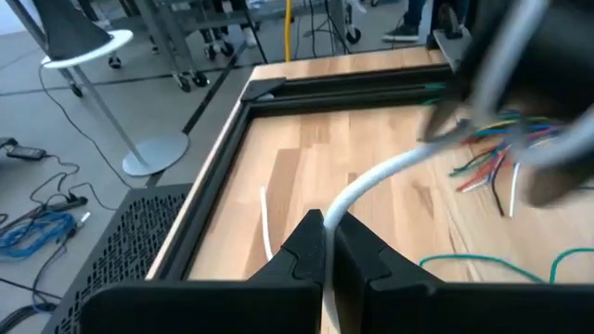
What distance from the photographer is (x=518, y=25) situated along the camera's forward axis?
0.228 feet

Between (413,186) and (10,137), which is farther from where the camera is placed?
(10,137)

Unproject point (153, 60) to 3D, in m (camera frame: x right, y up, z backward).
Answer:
(-1.449, 1.085, -2.964)

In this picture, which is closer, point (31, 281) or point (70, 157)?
point (31, 281)

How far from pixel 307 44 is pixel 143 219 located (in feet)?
7.316

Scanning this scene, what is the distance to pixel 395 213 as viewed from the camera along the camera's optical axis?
27.7 cm

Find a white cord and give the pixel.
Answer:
(336, 215)

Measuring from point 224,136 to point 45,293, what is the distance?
1.321 m

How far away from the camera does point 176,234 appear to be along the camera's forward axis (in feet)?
0.928

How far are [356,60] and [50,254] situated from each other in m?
1.578

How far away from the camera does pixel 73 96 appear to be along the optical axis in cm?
267.2

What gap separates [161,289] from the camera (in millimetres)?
34

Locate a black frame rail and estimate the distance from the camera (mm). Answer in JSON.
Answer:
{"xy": [232, 139], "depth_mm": 380}

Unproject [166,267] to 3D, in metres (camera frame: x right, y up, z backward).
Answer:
(-0.113, -0.083, -0.254)

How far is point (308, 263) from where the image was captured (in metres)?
0.065

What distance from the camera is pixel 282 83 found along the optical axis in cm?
45.6

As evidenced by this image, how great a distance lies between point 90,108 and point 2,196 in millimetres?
944

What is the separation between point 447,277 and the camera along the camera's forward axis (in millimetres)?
226
